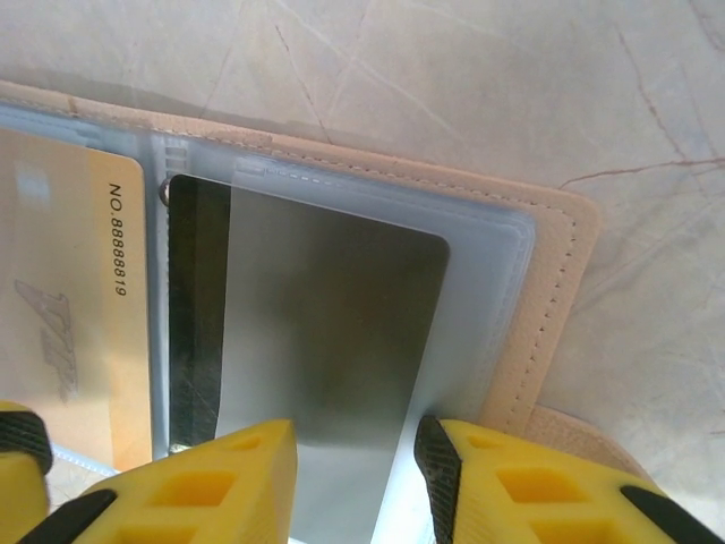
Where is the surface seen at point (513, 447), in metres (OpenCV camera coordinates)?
(0.026, 0.029, 0.074)

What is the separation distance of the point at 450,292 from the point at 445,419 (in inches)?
1.00

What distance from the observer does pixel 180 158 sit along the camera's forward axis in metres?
0.089

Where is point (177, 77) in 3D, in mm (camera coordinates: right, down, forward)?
(-35, -38, 85)

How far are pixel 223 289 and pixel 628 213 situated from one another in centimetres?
7.6

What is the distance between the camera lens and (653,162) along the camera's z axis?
0.225 ft

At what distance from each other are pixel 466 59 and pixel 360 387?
0.209 ft

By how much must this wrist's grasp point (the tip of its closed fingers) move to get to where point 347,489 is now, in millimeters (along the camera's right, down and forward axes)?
(-4, 15, 10)

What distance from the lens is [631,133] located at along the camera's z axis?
0.068 metres

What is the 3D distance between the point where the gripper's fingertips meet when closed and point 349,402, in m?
0.008

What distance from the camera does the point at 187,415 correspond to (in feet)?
0.349

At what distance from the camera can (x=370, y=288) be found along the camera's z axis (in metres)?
0.085

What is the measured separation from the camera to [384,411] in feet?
0.305

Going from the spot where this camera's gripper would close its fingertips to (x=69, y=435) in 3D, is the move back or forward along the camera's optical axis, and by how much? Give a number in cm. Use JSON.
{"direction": "forward", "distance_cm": 2.9}

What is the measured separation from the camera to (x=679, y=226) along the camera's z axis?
71mm

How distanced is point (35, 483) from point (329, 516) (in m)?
0.062

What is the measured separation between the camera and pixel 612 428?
0.086 metres

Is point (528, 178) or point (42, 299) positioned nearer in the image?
point (528, 178)

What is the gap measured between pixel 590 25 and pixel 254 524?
0.281 ft

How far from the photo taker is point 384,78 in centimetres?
7.5

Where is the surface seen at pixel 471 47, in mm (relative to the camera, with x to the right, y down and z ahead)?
(18, -36, 70)

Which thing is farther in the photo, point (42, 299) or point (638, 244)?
point (42, 299)

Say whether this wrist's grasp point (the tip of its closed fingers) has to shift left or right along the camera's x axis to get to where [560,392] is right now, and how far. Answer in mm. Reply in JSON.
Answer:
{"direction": "right", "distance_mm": 38}

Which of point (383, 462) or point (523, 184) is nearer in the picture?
point (523, 184)
